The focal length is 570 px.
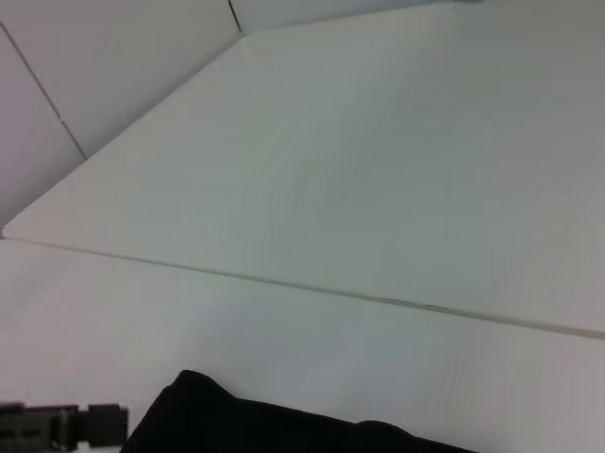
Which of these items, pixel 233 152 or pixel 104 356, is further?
pixel 233 152

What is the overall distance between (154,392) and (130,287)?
14.4 centimetres

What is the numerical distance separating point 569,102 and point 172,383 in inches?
16.63

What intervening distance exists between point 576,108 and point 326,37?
48.9 cm

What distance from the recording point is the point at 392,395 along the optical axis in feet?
1.10

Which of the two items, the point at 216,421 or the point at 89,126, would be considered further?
the point at 89,126

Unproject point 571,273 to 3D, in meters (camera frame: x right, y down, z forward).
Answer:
(0.167, 0.029, 0.367)

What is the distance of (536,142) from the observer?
0.50 m

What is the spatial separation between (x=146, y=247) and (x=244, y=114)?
272mm

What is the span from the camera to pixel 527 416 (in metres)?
0.30

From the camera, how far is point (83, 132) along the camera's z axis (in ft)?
2.79

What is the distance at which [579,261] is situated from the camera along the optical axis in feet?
1.22

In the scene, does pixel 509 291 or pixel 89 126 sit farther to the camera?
pixel 89 126

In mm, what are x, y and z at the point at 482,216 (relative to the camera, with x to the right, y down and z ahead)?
(133, -9, 440)

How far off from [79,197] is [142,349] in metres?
0.35

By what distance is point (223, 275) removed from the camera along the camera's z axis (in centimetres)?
49.0

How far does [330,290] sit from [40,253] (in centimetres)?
37.9

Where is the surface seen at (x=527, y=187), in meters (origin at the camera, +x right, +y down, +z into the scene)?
(0.171, -0.032, 0.450)

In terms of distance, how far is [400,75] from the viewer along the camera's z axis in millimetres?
701

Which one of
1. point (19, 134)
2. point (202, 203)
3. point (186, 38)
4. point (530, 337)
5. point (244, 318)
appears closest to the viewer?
point (530, 337)

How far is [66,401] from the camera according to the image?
1.393 feet

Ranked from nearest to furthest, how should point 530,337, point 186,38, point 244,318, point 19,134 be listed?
point 530,337 < point 244,318 < point 19,134 < point 186,38

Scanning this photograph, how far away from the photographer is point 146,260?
549 mm
